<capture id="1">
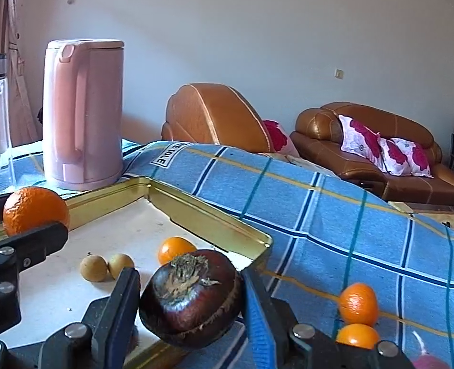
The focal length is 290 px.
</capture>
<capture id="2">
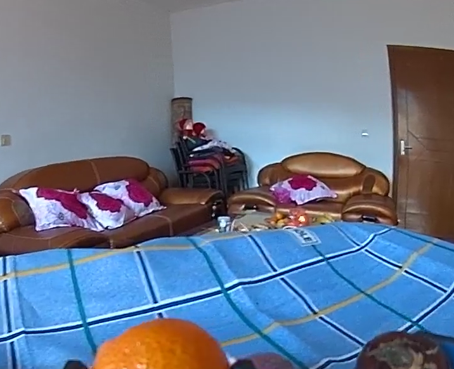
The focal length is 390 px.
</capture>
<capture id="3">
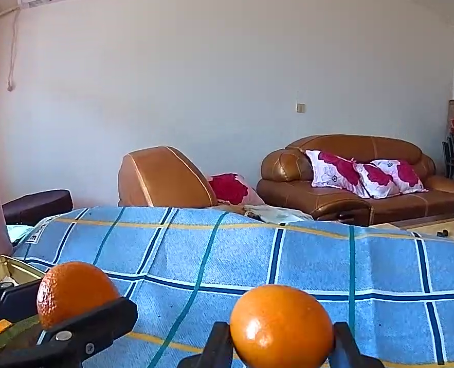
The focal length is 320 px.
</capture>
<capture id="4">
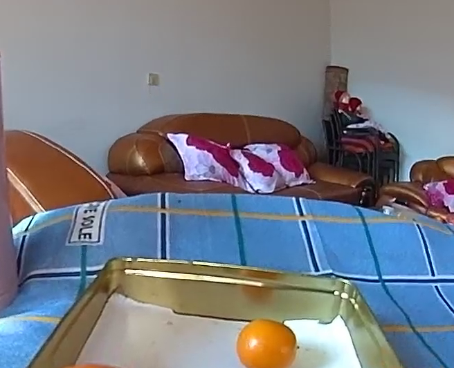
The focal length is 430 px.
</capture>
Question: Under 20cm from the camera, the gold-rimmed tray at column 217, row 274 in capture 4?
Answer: no

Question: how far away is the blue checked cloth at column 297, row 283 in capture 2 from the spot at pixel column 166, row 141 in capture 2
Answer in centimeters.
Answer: Somewhere around 426.5cm.

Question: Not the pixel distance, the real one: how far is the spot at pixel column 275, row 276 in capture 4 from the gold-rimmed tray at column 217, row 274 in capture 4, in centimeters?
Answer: ~4.6cm

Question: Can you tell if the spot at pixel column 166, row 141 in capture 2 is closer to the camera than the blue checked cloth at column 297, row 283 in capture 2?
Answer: no

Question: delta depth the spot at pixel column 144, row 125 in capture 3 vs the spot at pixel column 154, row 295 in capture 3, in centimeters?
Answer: 215.3cm farther.

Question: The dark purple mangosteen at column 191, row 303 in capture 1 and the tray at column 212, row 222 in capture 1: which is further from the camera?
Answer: Probably the tray.

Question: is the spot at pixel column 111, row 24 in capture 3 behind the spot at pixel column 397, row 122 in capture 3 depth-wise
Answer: no

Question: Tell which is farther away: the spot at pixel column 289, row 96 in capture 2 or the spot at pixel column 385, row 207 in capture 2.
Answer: The spot at pixel column 289, row 96 in capture 2, it's more distant.

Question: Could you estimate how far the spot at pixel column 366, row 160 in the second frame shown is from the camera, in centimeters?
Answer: I'd estimate 411.2cm.

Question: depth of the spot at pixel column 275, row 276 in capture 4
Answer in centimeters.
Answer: It's about 32.3cm away.

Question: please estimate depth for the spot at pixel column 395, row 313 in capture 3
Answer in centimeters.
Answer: Close to 23.4cm.

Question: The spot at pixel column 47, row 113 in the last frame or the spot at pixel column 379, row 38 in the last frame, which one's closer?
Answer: Going with the spot at pixel column 47, row 113 in the last frame.

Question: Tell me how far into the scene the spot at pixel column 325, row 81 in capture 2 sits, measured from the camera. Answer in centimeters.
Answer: Looks like 420.7cm.

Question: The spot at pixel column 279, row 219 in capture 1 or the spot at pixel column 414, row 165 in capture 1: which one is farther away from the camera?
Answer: The spot at pixel column 414, row 165 in capture 1 is the farther one.

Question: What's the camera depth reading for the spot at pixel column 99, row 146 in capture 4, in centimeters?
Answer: About 271.8cm.

